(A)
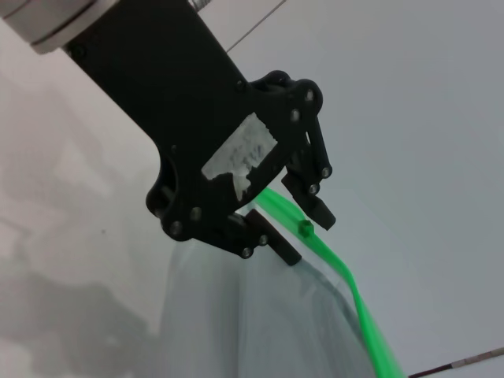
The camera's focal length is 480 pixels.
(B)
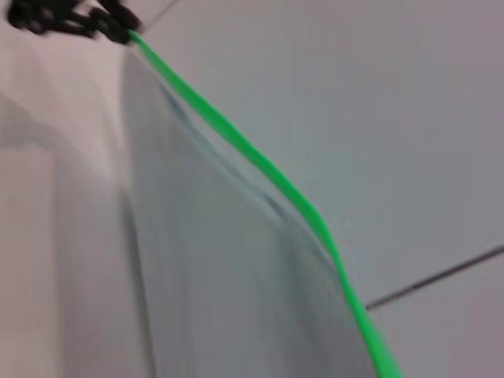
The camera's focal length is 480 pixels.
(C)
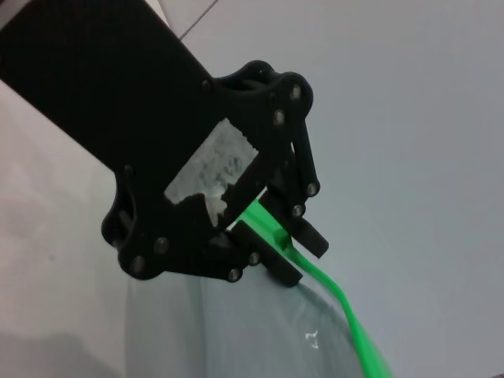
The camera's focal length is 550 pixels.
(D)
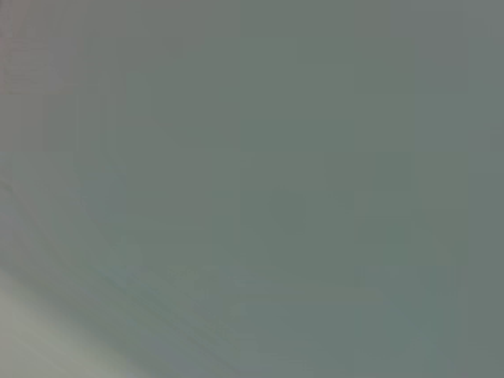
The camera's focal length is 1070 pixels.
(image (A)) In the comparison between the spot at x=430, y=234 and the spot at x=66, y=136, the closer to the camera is the spot at x=66, y=136.
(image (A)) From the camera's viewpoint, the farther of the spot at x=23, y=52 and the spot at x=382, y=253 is the spot at x=382, y=253.
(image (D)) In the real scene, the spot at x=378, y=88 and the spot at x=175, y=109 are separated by 0.112 m, point to point.
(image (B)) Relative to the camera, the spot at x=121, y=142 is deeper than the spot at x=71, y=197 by 0.086 m.
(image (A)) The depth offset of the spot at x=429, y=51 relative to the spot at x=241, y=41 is -0.158 m.
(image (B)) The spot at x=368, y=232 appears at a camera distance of 0.419 m.
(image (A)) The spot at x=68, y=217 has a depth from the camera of 0.325 m.
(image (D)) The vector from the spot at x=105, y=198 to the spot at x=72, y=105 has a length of 0.051 m.
